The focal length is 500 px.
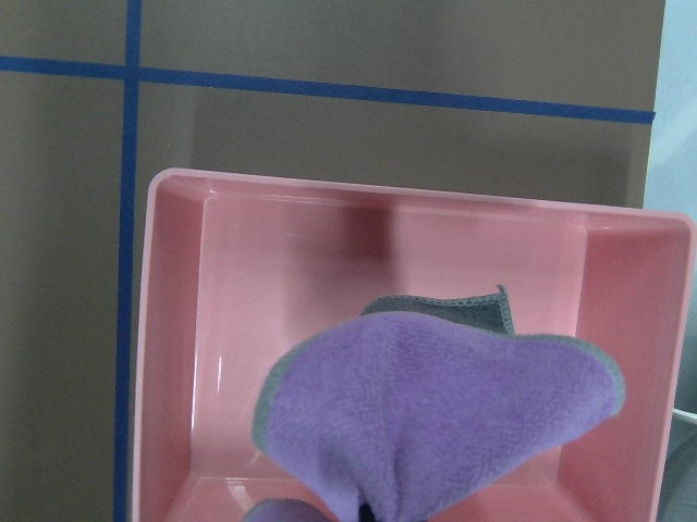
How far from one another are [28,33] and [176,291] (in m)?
0.216

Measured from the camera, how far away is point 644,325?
0.334 metres

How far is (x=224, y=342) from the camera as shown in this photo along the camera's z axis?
38.1cm

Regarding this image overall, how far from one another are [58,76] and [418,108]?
261 millimetres

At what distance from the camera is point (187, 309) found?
1.157 ft

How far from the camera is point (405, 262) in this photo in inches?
15.30

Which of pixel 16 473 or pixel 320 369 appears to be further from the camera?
pixel 16 473

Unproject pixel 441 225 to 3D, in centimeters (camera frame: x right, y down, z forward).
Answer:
(7.1, -2.6, 38.7)

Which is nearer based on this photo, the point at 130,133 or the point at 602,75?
the point at 130,133

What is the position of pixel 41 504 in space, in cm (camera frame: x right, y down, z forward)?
(-23.7, 18.9, 38.6)

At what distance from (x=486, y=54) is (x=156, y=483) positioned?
37.7 cm

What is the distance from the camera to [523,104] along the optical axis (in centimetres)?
38.7

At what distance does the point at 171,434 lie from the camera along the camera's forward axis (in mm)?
339

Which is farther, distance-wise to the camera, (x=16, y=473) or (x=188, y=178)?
(x=16, y=473)

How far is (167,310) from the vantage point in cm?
31.1

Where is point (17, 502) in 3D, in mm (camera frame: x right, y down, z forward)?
(-255, 188, 384)

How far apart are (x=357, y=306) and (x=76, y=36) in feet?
0.921

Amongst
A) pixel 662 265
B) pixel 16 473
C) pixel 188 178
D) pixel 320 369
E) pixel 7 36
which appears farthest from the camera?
pixel 16 473

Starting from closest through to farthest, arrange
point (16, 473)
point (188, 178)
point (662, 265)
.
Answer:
1. point (188, 178)
2. point (662, 265)
3. point (16, 473)

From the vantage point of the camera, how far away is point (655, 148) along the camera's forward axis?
1.313 feet

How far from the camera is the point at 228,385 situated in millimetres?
384

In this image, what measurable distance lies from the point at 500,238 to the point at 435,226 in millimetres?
53

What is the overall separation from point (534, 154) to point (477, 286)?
0.112 meters
